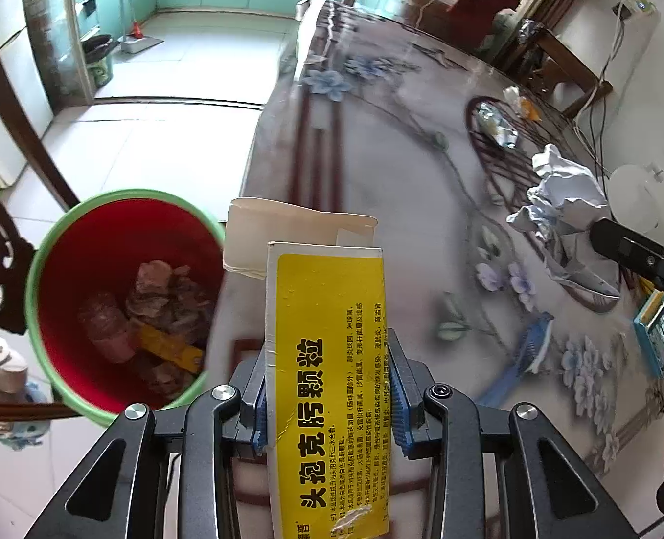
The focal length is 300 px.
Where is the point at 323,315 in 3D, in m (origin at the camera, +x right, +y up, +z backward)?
(-0.003, -0.014, -0.091)

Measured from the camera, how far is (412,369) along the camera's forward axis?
93 millimetres

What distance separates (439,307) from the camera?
8.79 inches

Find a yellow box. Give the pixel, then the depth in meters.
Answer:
(328,373), 0.087 meters

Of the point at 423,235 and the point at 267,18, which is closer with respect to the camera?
the point at 423,235

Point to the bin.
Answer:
(42, 295)

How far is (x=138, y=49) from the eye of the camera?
4.063ft

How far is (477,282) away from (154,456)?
26.0cm

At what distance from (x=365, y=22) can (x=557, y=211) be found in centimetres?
54.7

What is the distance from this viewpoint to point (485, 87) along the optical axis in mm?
461

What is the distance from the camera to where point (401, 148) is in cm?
28.5

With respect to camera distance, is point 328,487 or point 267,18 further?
point 267,18

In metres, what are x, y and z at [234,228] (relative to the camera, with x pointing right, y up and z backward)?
(-0.044, 0.019, -0.131)

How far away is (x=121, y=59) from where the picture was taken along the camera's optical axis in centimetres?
119.4

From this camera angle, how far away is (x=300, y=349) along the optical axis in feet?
0.284

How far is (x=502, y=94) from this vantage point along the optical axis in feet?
1.578

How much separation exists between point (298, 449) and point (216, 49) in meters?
2.085

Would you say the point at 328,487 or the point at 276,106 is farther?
the point at 276,106
